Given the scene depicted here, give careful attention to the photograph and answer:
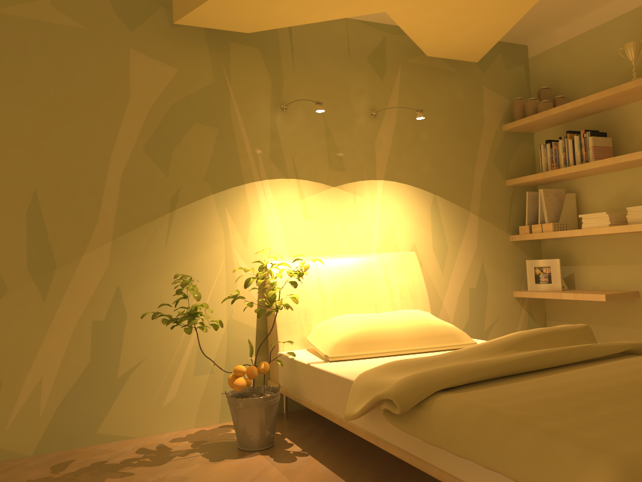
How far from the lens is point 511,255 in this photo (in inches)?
158

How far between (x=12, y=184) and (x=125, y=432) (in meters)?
1.36

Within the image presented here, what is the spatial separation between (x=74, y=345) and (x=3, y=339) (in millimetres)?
316

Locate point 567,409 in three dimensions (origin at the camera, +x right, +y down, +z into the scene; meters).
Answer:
(0.66, 0.45, 1.50)

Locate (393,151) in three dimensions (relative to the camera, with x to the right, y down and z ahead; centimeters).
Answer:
(47, -58, 363)

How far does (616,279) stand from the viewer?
3570 millimetres

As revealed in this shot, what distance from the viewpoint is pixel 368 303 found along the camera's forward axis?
329 cm

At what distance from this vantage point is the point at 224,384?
3084 millimetres

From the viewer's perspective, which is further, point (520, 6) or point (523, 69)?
point (523, 69)

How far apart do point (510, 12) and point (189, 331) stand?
2.38 meters

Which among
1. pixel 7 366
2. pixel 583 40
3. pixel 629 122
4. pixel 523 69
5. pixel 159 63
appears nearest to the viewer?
pixel 7 366

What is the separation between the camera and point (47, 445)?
2.71 m

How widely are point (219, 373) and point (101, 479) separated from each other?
2.86 ft

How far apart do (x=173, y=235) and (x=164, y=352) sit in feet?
2.05

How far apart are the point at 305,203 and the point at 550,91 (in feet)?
6.45

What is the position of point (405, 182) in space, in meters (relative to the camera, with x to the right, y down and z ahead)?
(0.56, -0.38, 3.66)

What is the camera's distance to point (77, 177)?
2834mm

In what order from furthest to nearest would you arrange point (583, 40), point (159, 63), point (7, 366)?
point (583, 40)
point (159, 63)
point (7, 366)

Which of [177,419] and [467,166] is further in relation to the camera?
[467,166]

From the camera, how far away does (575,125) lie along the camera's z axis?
12.5 ft

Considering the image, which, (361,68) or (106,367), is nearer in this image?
(106,367)

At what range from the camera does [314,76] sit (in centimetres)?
342

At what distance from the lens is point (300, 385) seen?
271 centimetres
